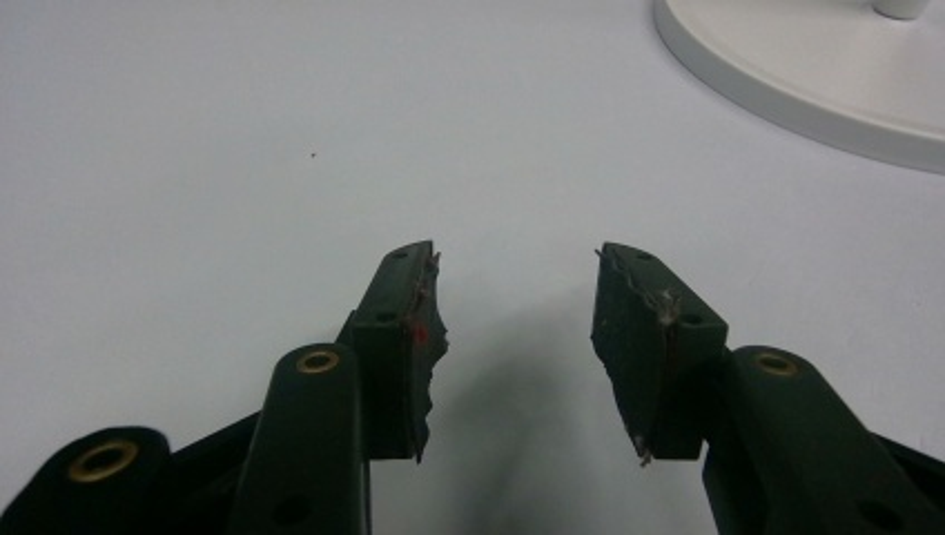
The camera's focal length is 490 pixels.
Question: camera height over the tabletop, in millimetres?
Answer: 115

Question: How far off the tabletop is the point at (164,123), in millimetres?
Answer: 0

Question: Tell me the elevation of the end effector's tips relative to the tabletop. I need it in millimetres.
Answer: 25

